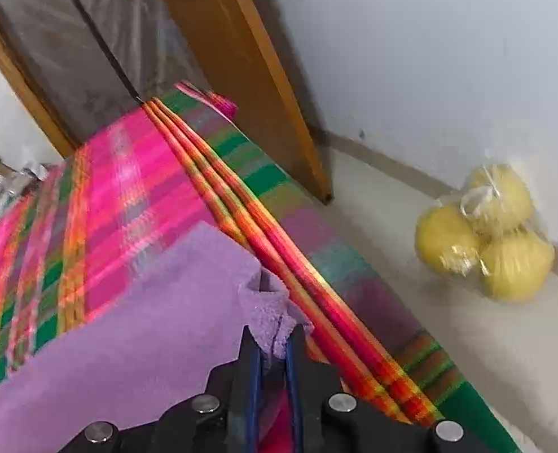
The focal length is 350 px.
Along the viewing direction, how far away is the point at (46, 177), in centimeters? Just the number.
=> 54.5
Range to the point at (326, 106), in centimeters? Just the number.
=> 132.3
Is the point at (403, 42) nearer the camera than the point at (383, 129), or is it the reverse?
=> point at (403, 42)
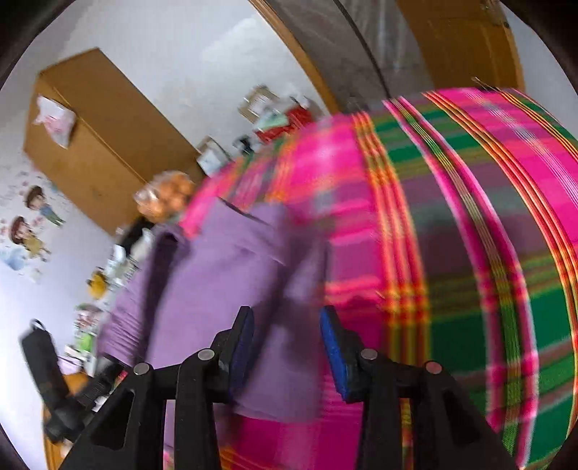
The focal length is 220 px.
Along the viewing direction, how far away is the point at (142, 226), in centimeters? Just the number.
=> 91.3
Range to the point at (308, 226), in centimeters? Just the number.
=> 20.8
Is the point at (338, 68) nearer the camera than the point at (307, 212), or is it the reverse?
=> point at (307, 212)
